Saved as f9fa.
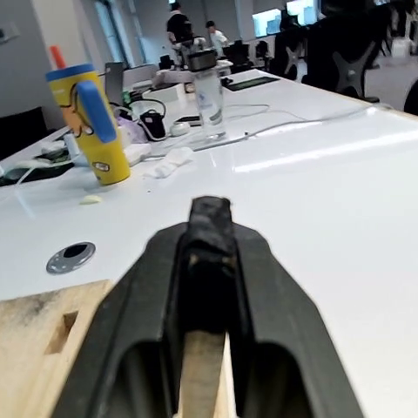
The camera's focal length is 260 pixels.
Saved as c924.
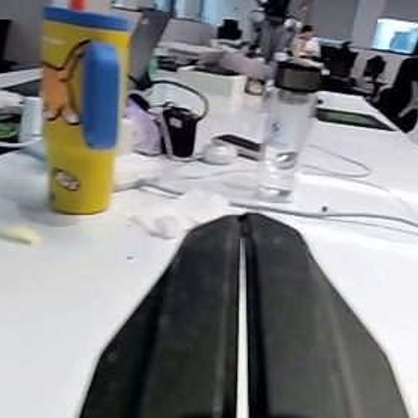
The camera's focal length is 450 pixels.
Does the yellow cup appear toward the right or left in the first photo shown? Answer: left
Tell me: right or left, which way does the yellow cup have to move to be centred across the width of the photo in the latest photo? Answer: right
